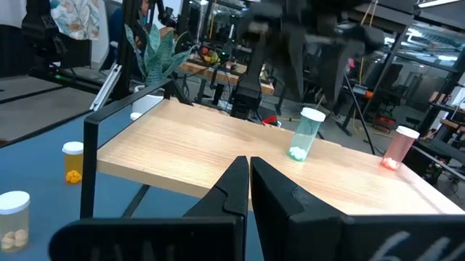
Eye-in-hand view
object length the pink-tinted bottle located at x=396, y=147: 6.5 centimeters
